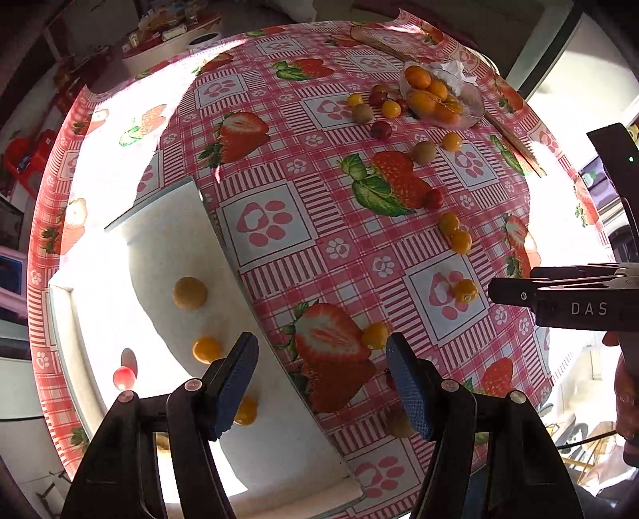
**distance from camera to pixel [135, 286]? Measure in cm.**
Approximately 17.8 cm.

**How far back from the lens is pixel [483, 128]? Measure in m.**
Depth: 0.274 m.

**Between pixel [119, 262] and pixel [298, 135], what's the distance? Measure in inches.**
approx 9.0 in

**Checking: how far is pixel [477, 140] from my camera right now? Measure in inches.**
Approximately 10.3 in.

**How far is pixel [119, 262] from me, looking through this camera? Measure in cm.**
Estimated at 18.2 cm.

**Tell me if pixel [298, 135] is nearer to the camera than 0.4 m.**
yep

